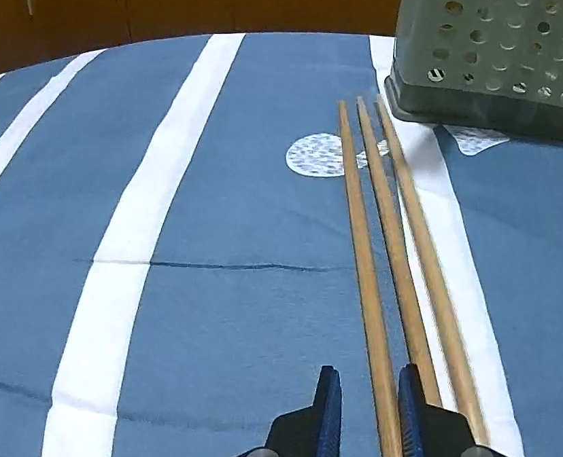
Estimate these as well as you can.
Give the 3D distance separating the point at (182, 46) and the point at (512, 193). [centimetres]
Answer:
27.9
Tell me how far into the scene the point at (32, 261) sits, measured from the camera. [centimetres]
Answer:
17.3
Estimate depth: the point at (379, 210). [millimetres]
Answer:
182
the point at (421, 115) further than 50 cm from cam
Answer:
no
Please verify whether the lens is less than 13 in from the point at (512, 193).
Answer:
yes
